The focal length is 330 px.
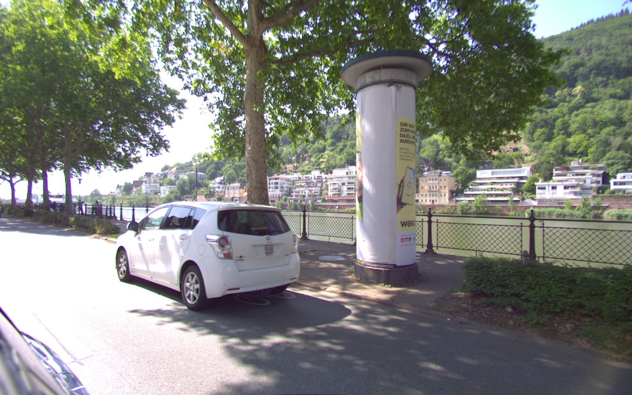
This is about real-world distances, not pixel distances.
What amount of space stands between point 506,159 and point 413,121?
6255 mm

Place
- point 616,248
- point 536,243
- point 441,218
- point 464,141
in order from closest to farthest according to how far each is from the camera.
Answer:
point 616,248 < point 536,243 < point 441,218 < point 464,141

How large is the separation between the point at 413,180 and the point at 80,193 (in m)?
36.1

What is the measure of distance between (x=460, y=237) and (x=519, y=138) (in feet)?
16.0

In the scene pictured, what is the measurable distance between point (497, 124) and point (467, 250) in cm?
469

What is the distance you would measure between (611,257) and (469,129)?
16.8ft

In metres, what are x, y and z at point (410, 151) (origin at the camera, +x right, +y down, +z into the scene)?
(1.95, -0.85, 6.40)

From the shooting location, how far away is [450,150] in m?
10.9

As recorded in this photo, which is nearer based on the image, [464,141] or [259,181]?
[259,181]

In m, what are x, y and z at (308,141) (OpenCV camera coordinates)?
(-0.12, -2.40, 14.73)

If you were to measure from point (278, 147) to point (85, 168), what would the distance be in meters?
48.1

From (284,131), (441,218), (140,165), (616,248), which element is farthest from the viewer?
(140,165)

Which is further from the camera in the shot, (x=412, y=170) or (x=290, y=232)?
(x=412, y=170)

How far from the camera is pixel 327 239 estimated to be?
4.94 meters

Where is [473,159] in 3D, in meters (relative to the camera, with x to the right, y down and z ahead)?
(5.36, -1.20, 10.87)

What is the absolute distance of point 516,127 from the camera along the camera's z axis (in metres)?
10.4

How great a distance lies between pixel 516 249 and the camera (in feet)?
26.5

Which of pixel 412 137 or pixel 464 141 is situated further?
pixel 464 141

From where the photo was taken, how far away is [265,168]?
9621 mm

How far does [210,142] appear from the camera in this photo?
15324 millimetres

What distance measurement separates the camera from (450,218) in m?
9.08

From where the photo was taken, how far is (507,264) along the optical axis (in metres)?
8.05

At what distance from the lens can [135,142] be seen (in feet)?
106
